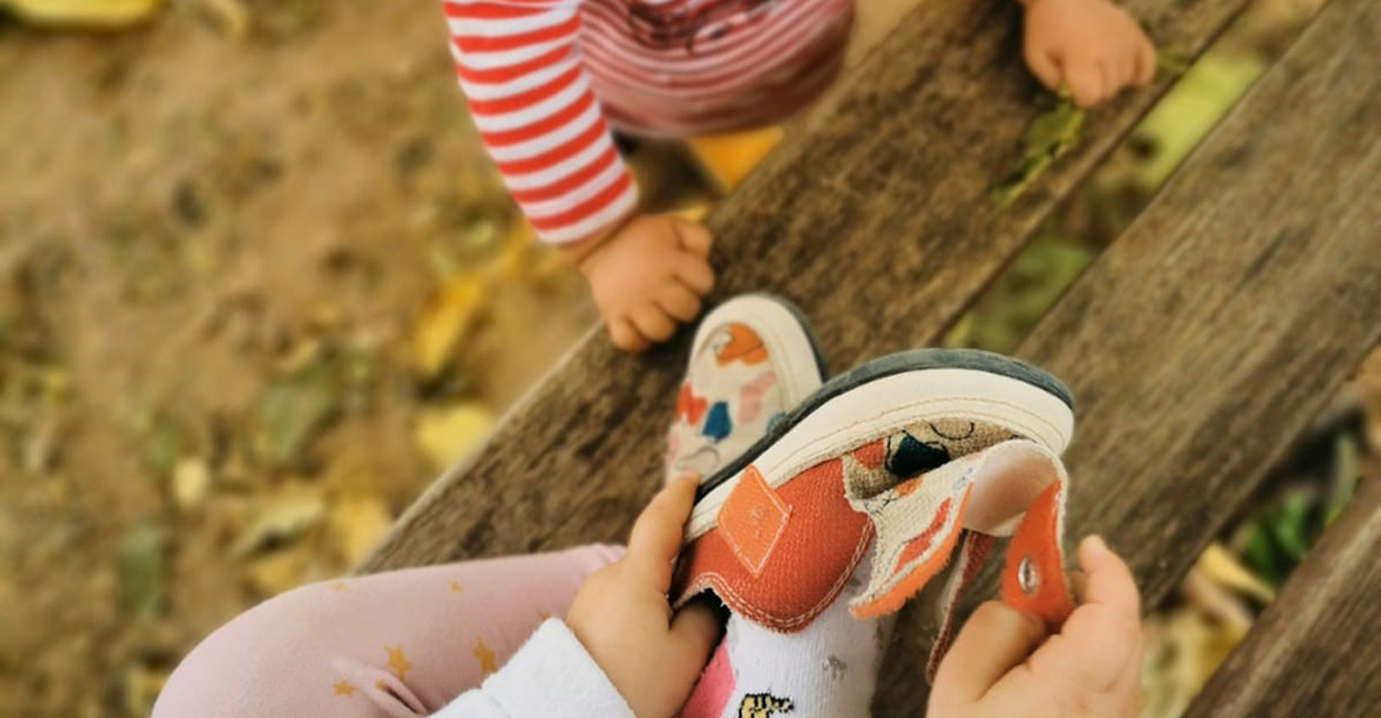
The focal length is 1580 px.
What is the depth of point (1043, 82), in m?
0.693
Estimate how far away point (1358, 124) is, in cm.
68.3
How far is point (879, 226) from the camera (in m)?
0.691
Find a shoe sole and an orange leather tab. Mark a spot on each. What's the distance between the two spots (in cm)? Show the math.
Shoe sole: at (896, 408), depth ≈ 54.6 cm
Orange leather tab: at (1037, 563), depth ≈ 51.0 cm
Gap across the image ≈ 6.4 cm
Depth gap = 54.6 - 51.0 = 3.6 cm
Distance = √(gap across the image² + depth gap²) = √(6.4² + 3.6²) = 7.3 cm
